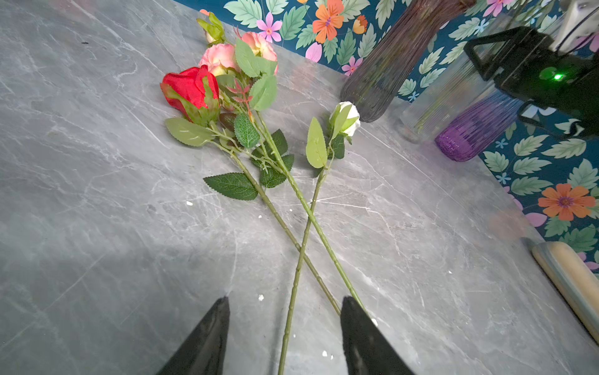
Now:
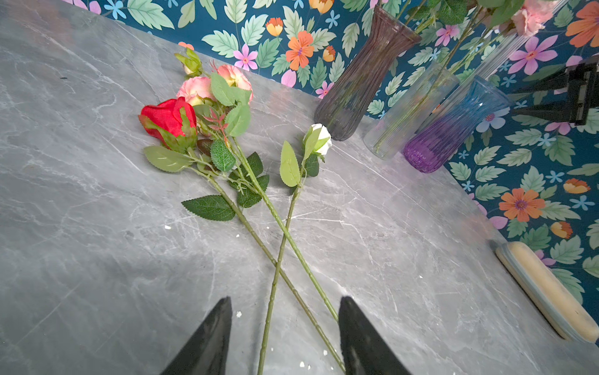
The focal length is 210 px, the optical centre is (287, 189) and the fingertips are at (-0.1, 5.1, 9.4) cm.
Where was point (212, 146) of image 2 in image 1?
[236, 120]
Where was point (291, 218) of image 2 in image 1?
[316, 202]
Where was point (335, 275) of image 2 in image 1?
[360, 264]
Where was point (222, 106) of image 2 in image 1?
[246, 77]
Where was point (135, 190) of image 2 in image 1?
[157, 163]
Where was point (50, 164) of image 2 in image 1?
[73, 131]
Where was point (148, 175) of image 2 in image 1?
[170, 148]
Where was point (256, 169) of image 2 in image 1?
[281, 147]
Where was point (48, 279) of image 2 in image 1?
[73, 249]
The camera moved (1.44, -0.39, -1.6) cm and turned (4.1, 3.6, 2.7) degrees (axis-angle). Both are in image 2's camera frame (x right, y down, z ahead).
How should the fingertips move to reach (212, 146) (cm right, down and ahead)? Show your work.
In image 1: (236, 120)
Lens distortion: small
Corrected for the turn = (236, 120) rotated by (-4.1, -3.6, -2.7) degrees = (220, 138)
Shift in x = 220 - 212 = 8 px, too small to triangulate
Depth ≈ 24.3 cm
Right of the camera ≈ -8.7 cm
Down from the camera ≈ -4.8 cm
Offset = (right, down, depth) - fingertips = (-8.7, -4.8, 24.3) - (-0.1, 5.1, 9.4) = (-8.6, -9.9, 14.9) cm
Is that point where the fingertips would close? no
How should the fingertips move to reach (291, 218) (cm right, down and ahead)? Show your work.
In image 1: (316, 202)
Lens distortion: small
Corrected for the turn = (316, 202) rotated by (-4.1, -3.6, -2.7) degrees = (304, 216)
Shift in x = 304 - 291 = 13 px
Pixels from centre = 304 - 287 = 17 px
Depth = (focal length · move right - pixels from centre · move ahead) / shift = (210 · 1.44 - 17 · (-1.6)) / 13 = (302.4 - (-27.2)) / 13 = 329.6 / 13 = 25.4 cm
Right of the camera ≈ 0.4 cm
Down from the camera ≈ 3.3 cm
Offset = (right, down, depth) - fingertips = (0.4, 3.3, 25.4) - (-0.1, 5.1, 9.4) = (0.5, -1.8, 16.0) cm
Is that point where the fingertips would close? no
